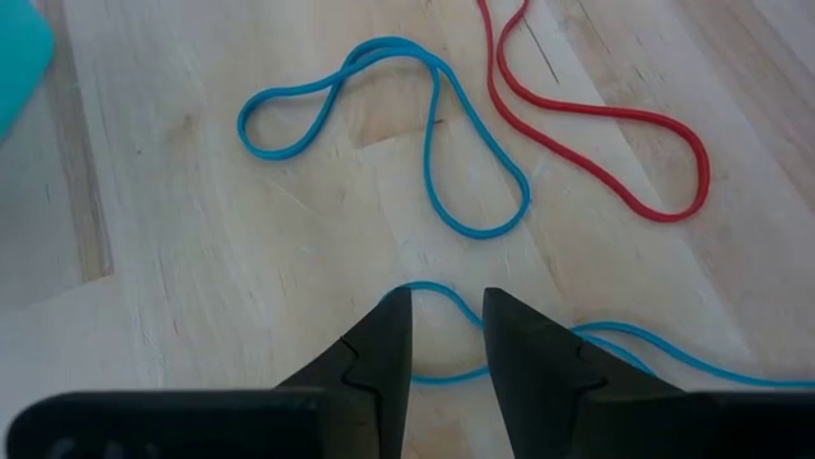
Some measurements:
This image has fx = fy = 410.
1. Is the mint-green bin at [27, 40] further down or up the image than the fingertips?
up
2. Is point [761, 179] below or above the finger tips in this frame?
above
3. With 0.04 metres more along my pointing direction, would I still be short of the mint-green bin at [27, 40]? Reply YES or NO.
YES
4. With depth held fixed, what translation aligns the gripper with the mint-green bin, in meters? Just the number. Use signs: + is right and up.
-0.146, 0.070
